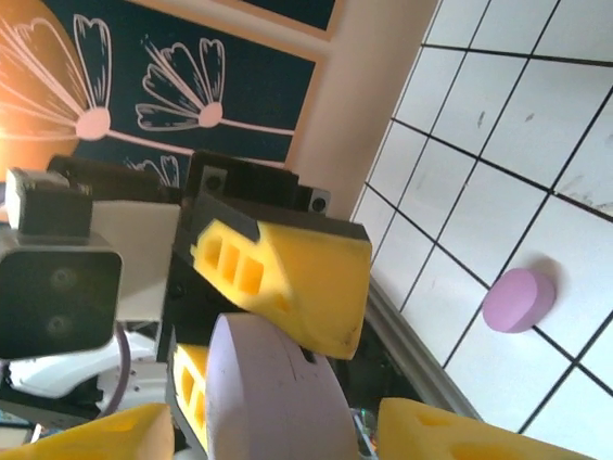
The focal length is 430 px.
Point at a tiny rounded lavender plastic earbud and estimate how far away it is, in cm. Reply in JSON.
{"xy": [520, 298], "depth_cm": 34.4}
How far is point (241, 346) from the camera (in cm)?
9.4
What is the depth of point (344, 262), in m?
0.11
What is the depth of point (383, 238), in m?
0.59
